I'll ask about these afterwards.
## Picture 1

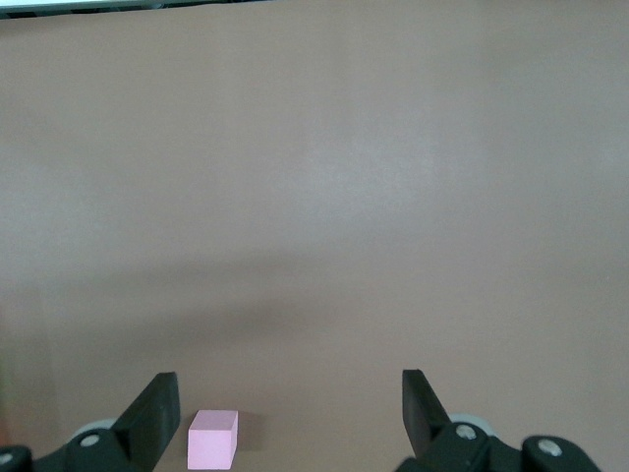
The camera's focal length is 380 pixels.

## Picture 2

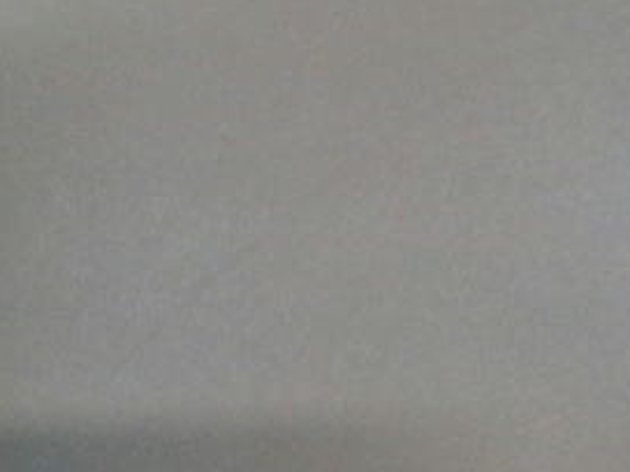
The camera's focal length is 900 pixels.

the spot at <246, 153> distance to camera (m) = 0.227
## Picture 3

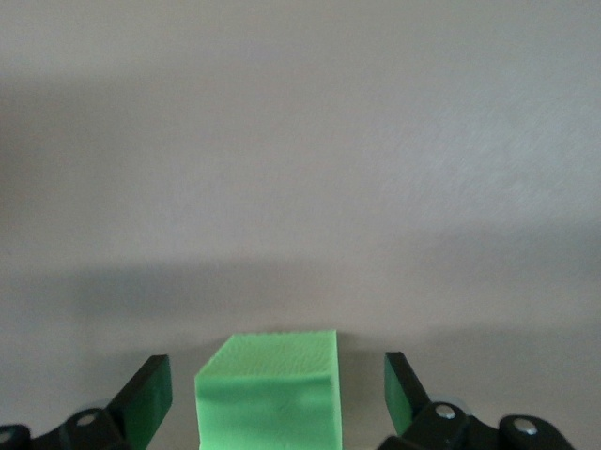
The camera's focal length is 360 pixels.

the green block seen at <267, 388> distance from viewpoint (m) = 0.141
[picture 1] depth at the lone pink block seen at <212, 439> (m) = 0.550
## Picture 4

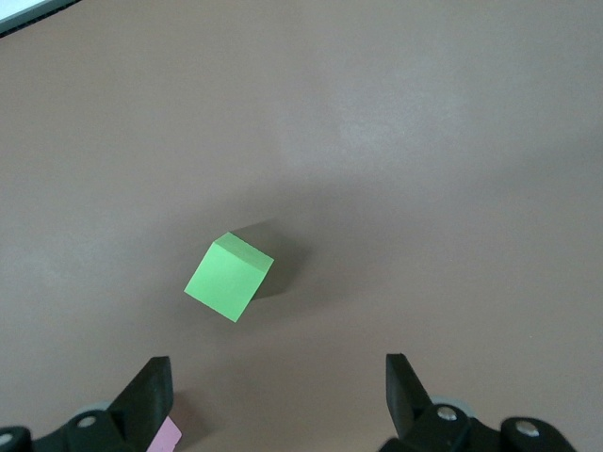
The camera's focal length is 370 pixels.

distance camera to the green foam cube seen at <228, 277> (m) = 0.363
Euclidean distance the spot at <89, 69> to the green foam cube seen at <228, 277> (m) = 0.274
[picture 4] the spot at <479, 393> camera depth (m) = 0.421
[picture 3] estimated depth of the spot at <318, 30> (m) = 0.205
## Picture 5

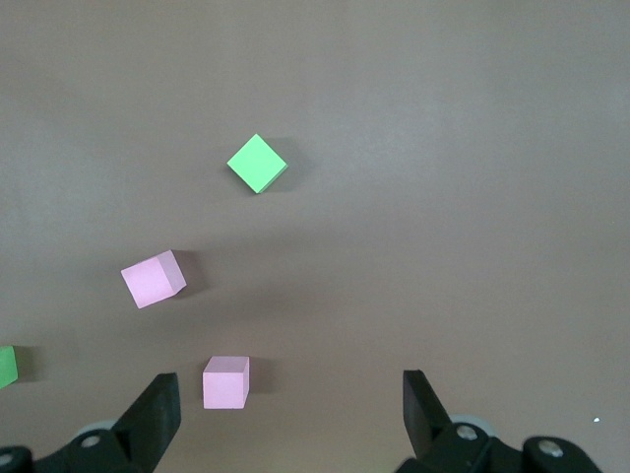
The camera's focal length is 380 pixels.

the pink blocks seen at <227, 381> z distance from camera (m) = 0.585
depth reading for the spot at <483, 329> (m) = 0.638
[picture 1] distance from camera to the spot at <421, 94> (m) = 0.588
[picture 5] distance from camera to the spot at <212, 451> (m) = 0.665
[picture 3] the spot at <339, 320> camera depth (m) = 0.207
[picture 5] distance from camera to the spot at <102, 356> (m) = 0.641
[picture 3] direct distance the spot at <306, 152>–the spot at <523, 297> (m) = 0.144
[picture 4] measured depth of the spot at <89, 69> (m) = 0.393
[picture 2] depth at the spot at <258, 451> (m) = 0.217
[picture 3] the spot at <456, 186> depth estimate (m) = 0.199
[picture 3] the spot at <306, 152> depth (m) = 0.207
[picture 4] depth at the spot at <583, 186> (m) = 0.379
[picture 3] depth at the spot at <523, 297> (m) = 0.197
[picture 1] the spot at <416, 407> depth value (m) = 0.128
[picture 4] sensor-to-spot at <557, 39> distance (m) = 0.359
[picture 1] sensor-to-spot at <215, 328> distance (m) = 0.600
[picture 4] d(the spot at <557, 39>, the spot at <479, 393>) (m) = 0.389
